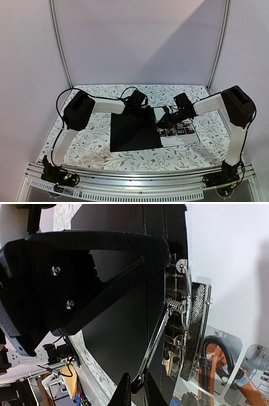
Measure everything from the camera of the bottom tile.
up or down in the picture so the gripper points at the clip lever at (155, 338)
[A] up
[B] down
A

Project the fingertip-to-clip lever at (155, 338) vector onto the approach axis: how long is it?
0.6 inches

Is the clip lever at (155, 338) right of the gripper or left of it?
[A] right
[B] left
A

